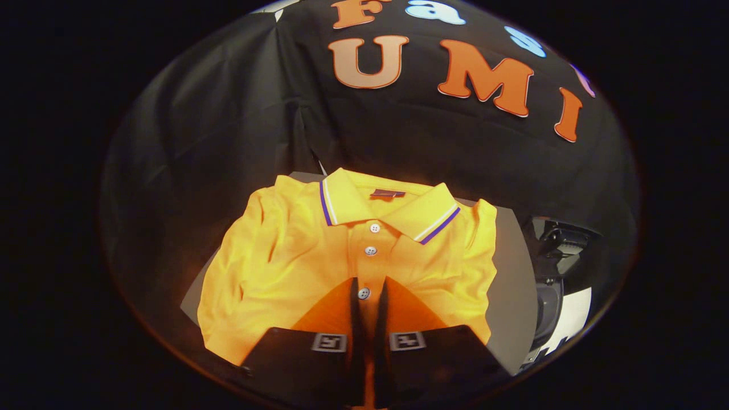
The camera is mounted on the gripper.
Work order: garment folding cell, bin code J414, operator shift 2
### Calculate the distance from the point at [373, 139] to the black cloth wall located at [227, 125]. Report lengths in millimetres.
around 637 millimetres

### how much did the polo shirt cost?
can't tell from the photo

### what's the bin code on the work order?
J414

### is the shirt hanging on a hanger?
No, it's laid out on a flat surface.

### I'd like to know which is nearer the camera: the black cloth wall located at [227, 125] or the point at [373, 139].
the black cloth wall located at [227, 125]

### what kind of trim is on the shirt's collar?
purple and white stripes

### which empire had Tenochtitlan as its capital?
the Aztec Empire

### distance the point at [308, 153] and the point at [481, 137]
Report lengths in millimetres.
around 798 millimetres

